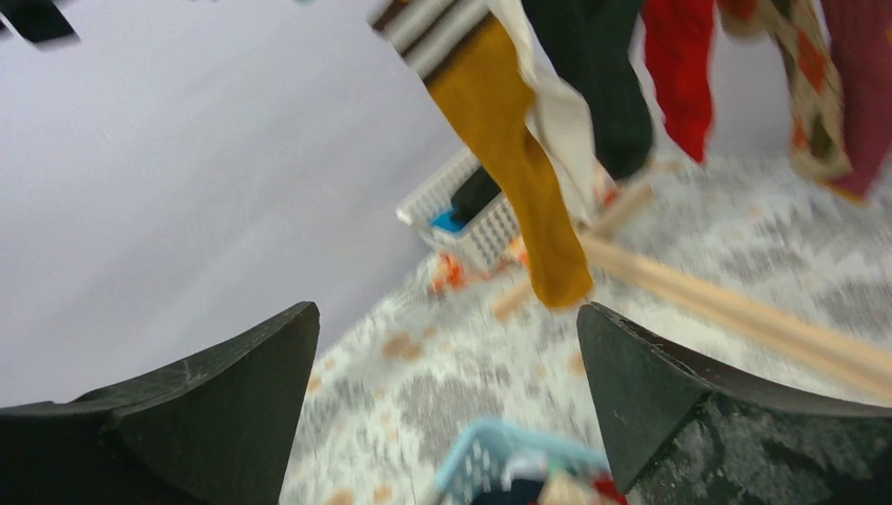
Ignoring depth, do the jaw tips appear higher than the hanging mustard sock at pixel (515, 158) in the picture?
No.

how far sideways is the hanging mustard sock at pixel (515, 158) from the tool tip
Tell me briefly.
Probably 4.8 cm to the right.

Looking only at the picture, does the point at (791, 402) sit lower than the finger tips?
Yes.

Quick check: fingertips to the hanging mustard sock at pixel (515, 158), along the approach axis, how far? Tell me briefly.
About 18.3 cm along the axis.

